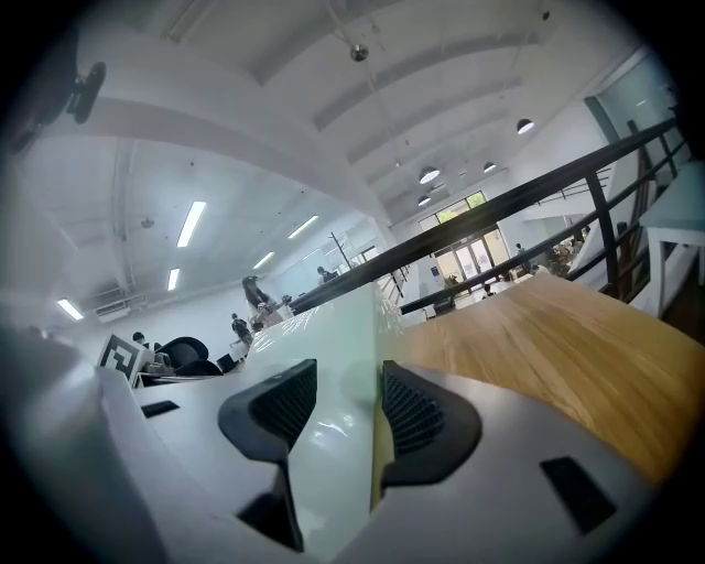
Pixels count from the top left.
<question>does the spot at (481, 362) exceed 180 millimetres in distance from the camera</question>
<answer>yes</answer>
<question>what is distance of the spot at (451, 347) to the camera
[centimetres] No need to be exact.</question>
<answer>about 34 centimetres</answer>
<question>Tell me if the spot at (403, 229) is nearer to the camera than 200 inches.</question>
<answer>no</answer>
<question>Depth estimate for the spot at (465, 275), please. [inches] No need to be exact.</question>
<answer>about 262 inches</answer>
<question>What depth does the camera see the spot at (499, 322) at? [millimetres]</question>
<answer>about 314 millimetres</answer>
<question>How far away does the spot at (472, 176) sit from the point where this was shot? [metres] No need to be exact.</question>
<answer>about 4.92 metres</answer>
